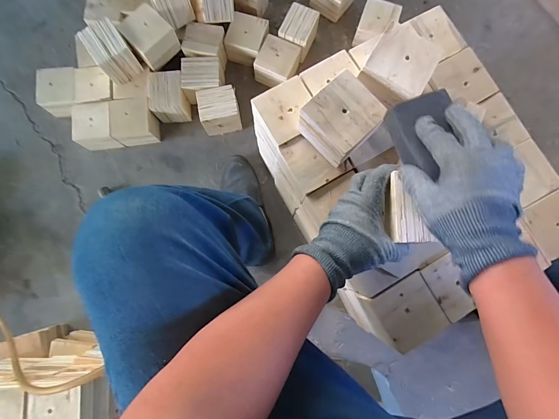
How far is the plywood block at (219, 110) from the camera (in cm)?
80.0
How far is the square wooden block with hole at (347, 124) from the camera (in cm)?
47.4
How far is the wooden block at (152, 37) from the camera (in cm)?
74.6
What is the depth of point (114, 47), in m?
0.698
